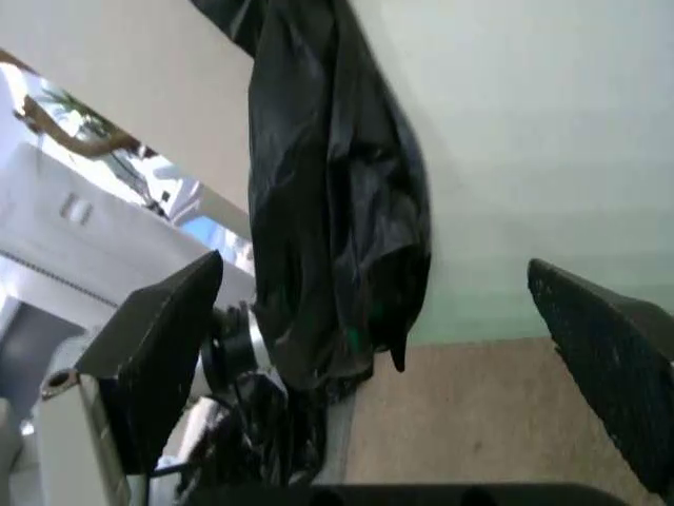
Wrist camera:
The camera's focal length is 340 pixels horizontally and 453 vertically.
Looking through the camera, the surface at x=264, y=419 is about 0.95 meters away.
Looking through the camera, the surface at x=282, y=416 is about 0.95 meters away.
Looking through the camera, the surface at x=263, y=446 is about 0.95 meters away.
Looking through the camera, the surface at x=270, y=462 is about 0.95 meters away.
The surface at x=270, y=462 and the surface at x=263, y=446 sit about 0.04 meters from each other.
